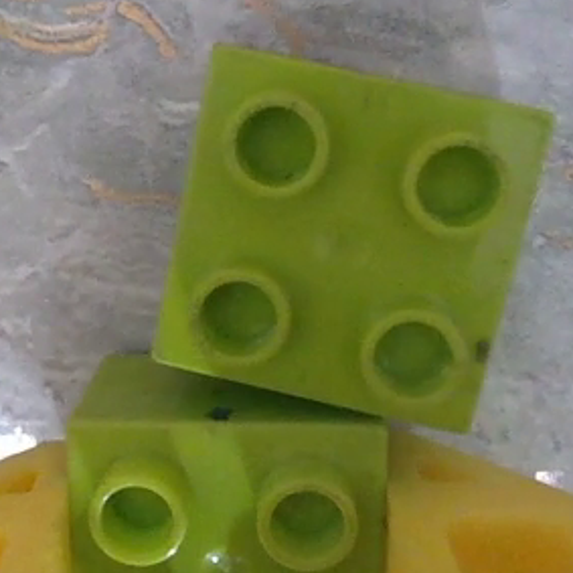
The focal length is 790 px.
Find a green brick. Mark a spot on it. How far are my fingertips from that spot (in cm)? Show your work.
Where the fingertips would meet: pixel (224, 480), depth ≈ 9.3 cm
Green brick: pixel (227, 505), depth ≈ 7.4 cm
Ahead = object depth - fingertip depth = 7.4 - 9.3 = -1.9 cm
Right of the fingertips ≈ 0.0 cm
Down from the fingertips ≈ -0.5 cm
Straight-line distance = sqrt(ahead^2 + right^2 + down^2) = sqrt((-1.9)^2 + 0.0^2 + (-0.5)^2) = 2.0 cm
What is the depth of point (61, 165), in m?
0.095
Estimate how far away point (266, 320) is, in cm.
7.5
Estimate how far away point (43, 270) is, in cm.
9.8
